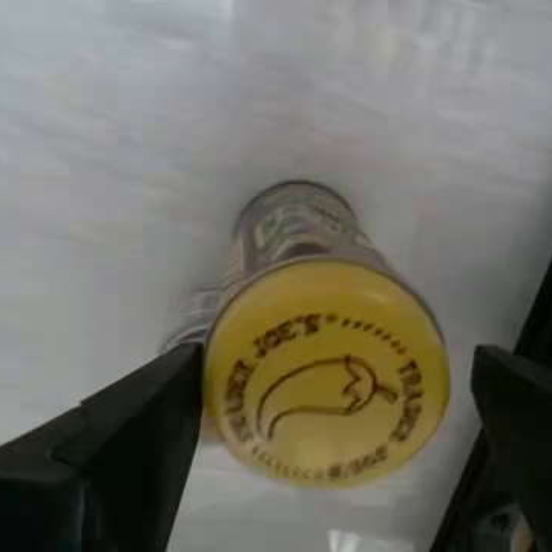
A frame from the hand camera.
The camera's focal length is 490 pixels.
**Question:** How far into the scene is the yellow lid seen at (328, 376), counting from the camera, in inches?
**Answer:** about 3.6 in

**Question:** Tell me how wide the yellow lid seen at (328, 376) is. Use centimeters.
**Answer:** about 4.6 cm

